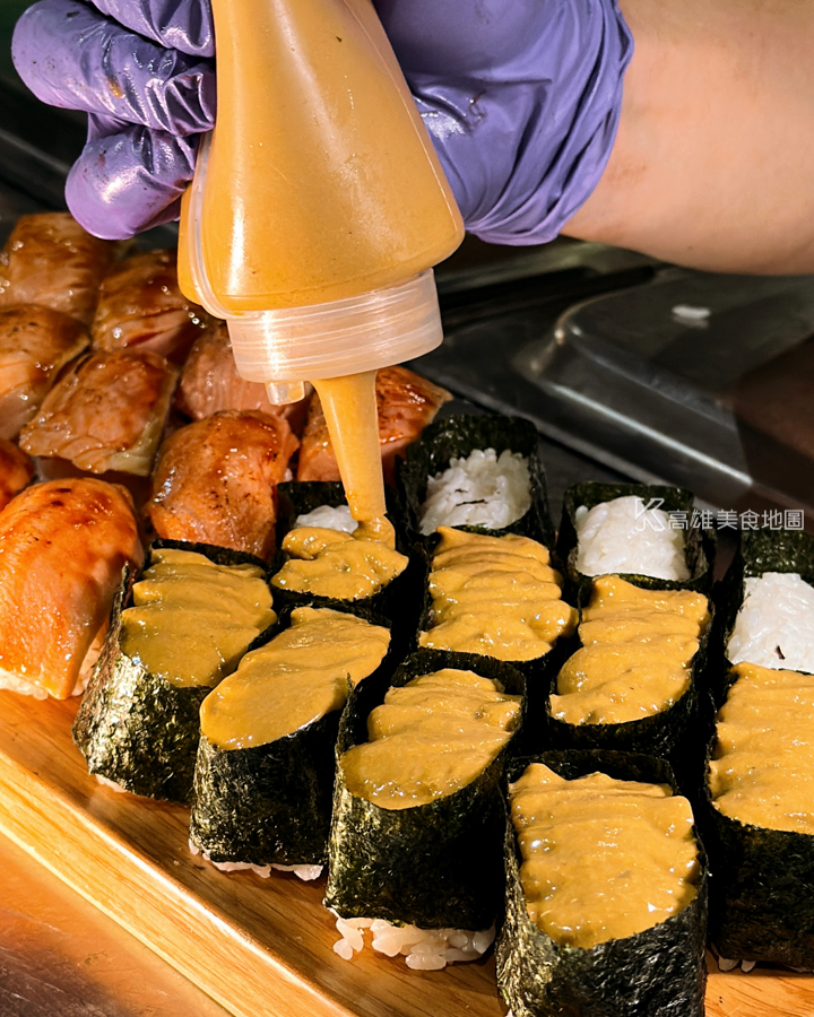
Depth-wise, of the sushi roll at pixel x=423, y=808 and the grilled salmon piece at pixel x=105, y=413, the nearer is the sushi roll.
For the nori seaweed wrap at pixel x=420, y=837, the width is 30 mm.
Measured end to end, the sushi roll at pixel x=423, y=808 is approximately 55 mm.
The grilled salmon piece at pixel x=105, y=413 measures 33 mm across.
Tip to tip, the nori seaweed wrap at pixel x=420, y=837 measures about 48 mm.
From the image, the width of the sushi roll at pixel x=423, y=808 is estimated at 30 mm.
